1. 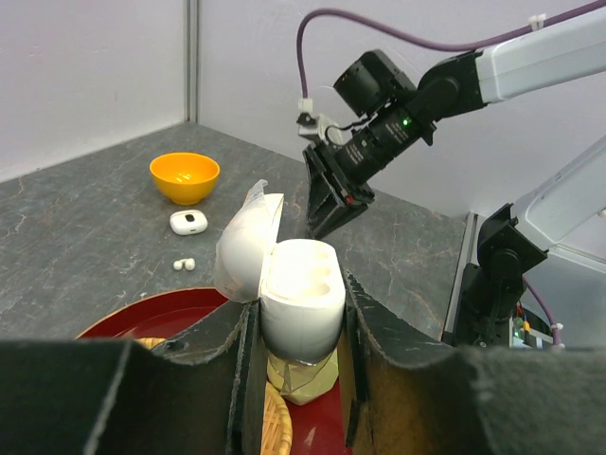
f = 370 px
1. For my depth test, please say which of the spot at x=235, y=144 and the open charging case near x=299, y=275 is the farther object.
the spot at x=235, y=144
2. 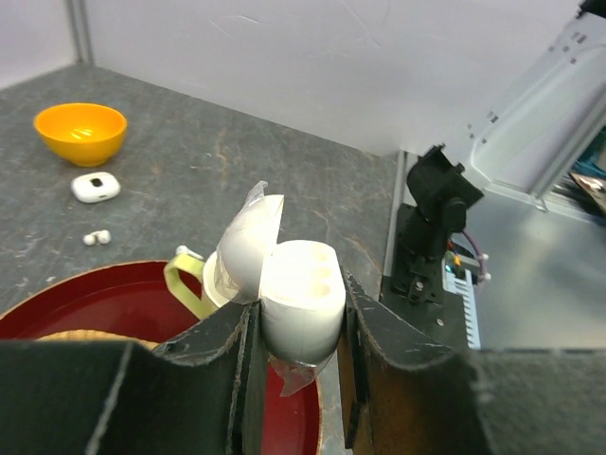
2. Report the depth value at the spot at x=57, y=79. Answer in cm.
71.0cm
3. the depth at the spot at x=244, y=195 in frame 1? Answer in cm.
68.6cm
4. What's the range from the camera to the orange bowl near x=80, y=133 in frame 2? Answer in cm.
54.7cm
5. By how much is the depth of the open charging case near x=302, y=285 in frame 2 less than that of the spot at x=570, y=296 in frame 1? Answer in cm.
50.4cm
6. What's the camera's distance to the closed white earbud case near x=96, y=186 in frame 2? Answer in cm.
47.7cm
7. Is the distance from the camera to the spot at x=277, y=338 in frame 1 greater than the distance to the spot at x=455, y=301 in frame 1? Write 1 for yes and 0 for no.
0
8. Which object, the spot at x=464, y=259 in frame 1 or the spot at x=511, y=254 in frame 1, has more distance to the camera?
the spot at x=464, y=259 in frame 1
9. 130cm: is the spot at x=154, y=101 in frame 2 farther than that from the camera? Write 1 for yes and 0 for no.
0
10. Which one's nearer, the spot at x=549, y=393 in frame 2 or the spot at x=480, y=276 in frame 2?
the spot at x=549, y=393 in frame 2
